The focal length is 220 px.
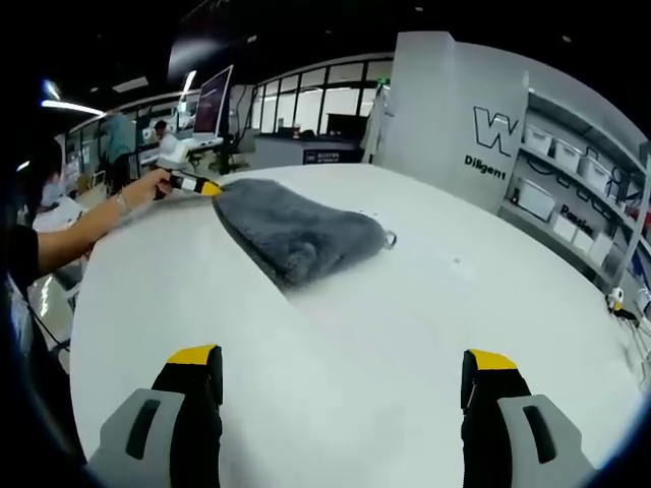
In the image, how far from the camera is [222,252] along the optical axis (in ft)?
0.944

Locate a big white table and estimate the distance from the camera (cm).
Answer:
(407, 305), 25.1 cm

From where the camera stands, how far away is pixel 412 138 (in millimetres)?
2262

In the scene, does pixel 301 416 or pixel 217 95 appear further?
pixel 217 95

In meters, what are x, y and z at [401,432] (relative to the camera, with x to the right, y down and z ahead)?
(0.051, 0.143, 0.122)

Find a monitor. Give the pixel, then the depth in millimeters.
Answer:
(214, 101), 476 millimeters

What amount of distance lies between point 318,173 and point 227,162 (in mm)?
369

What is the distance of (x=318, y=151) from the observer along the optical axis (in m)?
2.185

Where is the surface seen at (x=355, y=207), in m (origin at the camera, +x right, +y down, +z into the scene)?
(0.043, -0.107, 0.498)

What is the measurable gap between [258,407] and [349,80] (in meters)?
4.538

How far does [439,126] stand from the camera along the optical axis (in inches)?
78.81

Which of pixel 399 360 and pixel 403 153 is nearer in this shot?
pixel 399 360

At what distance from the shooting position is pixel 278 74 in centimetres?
408.4

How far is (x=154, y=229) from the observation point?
0.312 metres

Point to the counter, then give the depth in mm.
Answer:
[428,305], 254 mm

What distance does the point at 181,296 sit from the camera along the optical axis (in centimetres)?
20.4

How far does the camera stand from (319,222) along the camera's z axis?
0.303 m

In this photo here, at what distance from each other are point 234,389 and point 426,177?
2.734 meters

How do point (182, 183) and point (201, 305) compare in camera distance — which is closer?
point (201, 305)

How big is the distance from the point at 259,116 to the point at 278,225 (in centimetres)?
702.0
